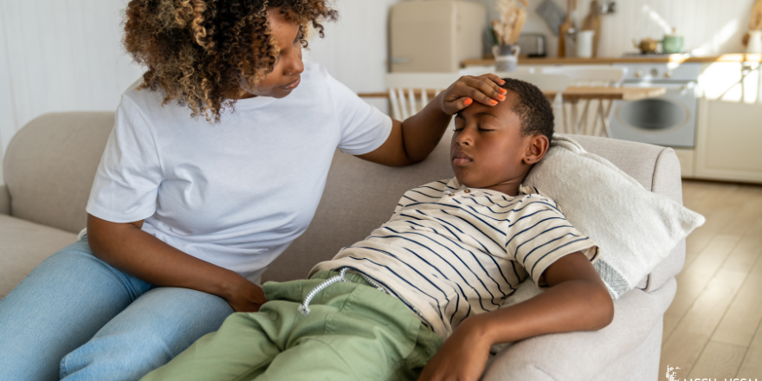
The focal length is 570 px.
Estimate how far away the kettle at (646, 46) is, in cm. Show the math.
Endpoints: (633, 44), (660, 42)
Actual size ≈ 20.1 cm
Size in the image = √((660 - 633)² + (44 - 42)²) = 27 px
Distance from the camera = focal length · actual size / size in the image = 570 · 20.1 / 27 = 424.3 cm
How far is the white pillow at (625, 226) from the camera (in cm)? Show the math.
Endpoints: (529, 171), (664, 259)
Actual size ≈ 27.0 cm
Size in the image = √((664 - 529)² + (259 - 171)²) = 161 px
Distance from the camera = focal length · actual size / size in the image = 570 · 27.0 / 161 = 95.6 cm
